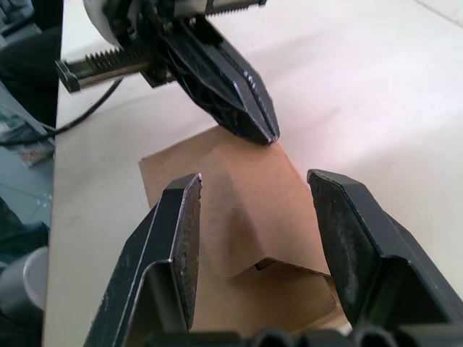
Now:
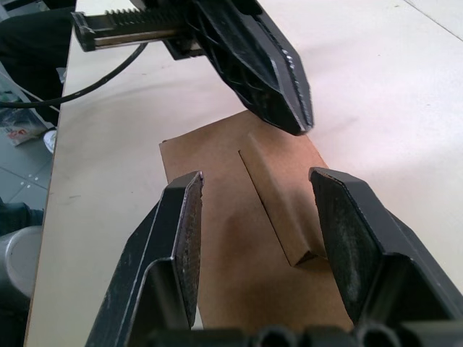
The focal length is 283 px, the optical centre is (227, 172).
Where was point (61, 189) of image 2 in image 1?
[62, 211]
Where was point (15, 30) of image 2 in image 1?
[13, 57]
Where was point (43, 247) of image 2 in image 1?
[50, 268]
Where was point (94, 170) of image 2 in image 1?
[91, 190]
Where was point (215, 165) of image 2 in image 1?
hidden
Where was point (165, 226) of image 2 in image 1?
on the gripper
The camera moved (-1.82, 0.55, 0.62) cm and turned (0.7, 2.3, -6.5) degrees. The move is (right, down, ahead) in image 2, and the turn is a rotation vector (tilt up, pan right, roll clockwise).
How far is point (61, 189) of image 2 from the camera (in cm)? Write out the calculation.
Same point in image 1: (62, 211)
Lens distortion: small
Without the rotation = (62, 211) rotated by (-0.7, -2.3, 6.5) degrees = (42, 195)
Disparity in x = 42 - 61 = -19 px
Pixels from centre = 42 - 227 = -185 px
Depth = (focal length * move right - pixels from centre * move ahead) / disparity = (283 * (-1.82) - (-185) * 0.62) / (-19) = (-515.06 - (-114.7)) / (-19) = -400.36 / (-19) = 21.1 cm
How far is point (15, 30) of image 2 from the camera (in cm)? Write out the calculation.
Same point in image 1: (13, 57)
Lens distortion: small
Without the rotation = (13, 57) rotated by (-0.7, -2.3, 6.5) degrees = (11, 33)
Disparity in x = 11 - 15 = -4 px, too small to triangulate
Estimated depth: about 85.7 cm
